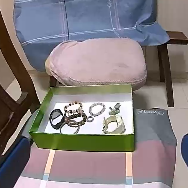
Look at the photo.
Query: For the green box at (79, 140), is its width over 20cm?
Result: Yes.
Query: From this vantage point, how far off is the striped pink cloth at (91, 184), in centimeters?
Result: It's 38.1cm away.
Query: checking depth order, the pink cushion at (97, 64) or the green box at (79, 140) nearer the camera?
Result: the green box
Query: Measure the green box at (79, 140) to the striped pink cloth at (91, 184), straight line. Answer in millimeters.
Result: Best guess: 116mm.
